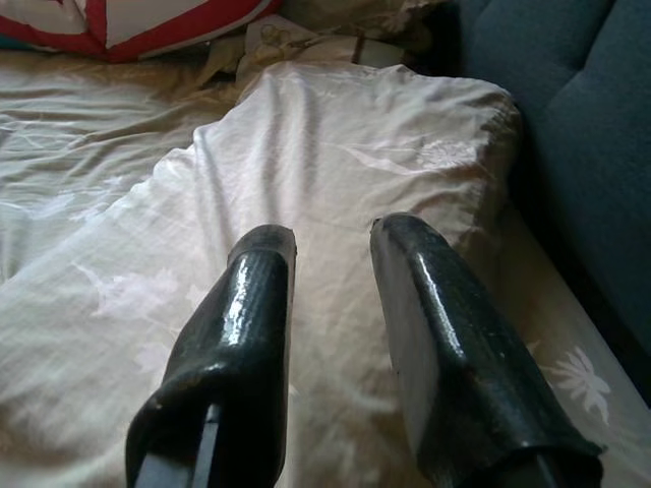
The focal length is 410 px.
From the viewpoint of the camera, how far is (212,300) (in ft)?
0.218

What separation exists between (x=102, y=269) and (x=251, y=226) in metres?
0.126

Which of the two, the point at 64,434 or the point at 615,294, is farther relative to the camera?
the point at 615,294

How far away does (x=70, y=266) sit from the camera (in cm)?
33.6

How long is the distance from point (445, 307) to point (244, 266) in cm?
3.4

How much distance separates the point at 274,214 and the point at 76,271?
16.8 centimetres

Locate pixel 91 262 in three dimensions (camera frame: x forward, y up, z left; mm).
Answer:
(339, -19, 195)

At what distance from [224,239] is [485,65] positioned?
0.499 metres

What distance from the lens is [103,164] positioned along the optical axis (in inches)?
24.22

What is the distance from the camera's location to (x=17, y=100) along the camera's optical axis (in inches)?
28.92

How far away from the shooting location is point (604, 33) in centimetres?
38.8

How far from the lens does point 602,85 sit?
1.275 feet

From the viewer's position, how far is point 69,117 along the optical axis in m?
0.700

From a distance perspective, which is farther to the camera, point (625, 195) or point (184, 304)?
point (625, 195)

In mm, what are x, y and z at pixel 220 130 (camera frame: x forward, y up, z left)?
(491, 132, 125)

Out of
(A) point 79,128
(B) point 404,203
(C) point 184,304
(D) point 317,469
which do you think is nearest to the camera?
(D) point 317,469

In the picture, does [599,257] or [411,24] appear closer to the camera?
[599,257]

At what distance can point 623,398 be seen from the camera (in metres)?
0.366

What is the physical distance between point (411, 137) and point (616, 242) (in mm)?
222

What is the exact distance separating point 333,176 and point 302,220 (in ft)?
0.233

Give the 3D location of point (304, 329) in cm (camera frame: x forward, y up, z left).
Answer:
(26.9, -5.9, 1.3)

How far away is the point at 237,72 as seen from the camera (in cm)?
74.4

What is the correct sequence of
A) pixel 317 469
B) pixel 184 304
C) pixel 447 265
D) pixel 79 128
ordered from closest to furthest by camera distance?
pixel 447 265
pixel 317 469
pixel 184 304
pixel 79 128
